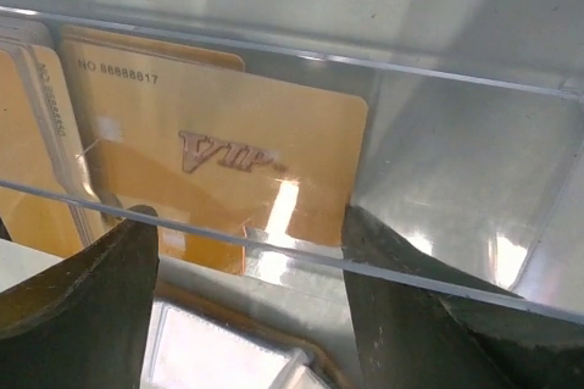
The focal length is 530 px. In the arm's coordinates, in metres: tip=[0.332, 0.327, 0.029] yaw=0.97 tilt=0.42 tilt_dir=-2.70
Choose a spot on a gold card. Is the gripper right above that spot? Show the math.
Gold card: at (222, 145)
Spot straight below the gripper: (250, 217)
Error right in the picture ≈ -0.010 m
Error up in the picture ≈ 0.020 m
Picture right, in the arm's axes = (cos(yaw), sin(yaw)) = (cos(0.97), sin(0.97)) = (0.565, 0.825)
Picture up, in the arm's axes = (-sin(yaw), cos(yaw)) = (-0.825, 0.565)
Move = error right * picture right + error up * picture up = -0.010 * (0.565, 0.825) + 0.020 * (-0.825, 0.565) = (-0.022, 0.003) m
New position = tip + move = (0.332, 0.327) + (-0.022, 0.003) = (0.310, 0.330) m
Distance to move = sqrt((-0.022)^2 + 0.003^2) = 0.022 m
Lined up (within 0.02 m)? 0.022 >= 0.02, so no
